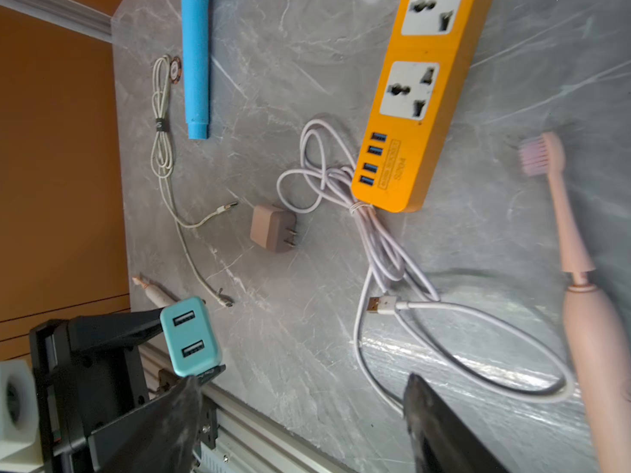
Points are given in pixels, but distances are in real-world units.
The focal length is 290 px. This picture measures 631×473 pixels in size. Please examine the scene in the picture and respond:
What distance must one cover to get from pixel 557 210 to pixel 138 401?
0.992 feet

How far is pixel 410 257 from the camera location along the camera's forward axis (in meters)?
0.241

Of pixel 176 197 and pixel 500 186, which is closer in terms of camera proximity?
pixel 500 186

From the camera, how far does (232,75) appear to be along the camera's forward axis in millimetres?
368

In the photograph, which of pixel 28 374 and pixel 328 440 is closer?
pixel 28 374

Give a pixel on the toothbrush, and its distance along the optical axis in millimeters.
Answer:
[582,314], 165 millimeters

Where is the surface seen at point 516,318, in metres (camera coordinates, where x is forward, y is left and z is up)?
(0.200, -0.133, -0.050)

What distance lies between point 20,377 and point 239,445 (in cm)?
34.8

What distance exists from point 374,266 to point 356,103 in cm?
13.7

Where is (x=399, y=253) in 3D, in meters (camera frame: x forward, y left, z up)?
(0.242, -0.068, -0.013)

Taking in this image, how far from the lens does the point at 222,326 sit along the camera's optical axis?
1.407ft

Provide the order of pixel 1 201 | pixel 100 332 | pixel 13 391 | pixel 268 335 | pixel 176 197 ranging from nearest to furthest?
pixel 13 391 → pixel 100 332 → pixel 268 335 → pixel 176 197 → pixel 1 201

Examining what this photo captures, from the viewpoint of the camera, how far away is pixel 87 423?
170mm

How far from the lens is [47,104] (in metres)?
0.597

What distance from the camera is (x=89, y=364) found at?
0.188 metres

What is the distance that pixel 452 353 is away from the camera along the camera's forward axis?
228mm

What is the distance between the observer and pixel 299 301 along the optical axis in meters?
0.325

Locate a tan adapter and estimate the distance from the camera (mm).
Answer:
(272, 228), 304 mm

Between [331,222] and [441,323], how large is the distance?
0.412 feet
